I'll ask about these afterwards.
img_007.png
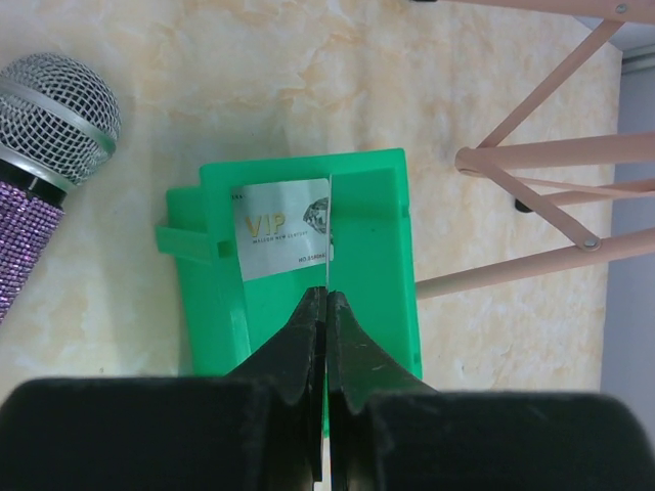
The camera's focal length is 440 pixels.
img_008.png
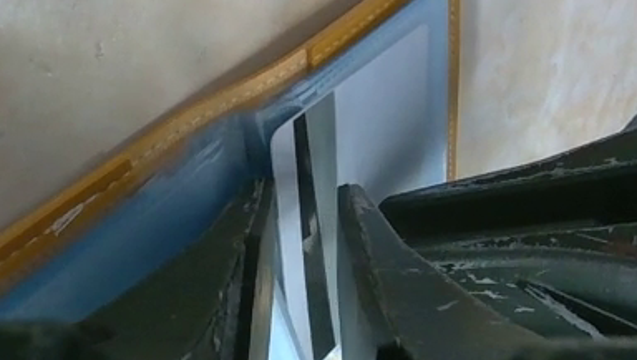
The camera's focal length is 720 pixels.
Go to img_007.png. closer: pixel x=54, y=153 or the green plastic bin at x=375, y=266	pixel x=54, y=153
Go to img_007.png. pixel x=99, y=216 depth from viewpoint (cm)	22.2
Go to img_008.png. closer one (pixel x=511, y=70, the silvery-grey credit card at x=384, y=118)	silvery-grey credit card at x=384, y=118
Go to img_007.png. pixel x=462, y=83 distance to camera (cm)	40.5
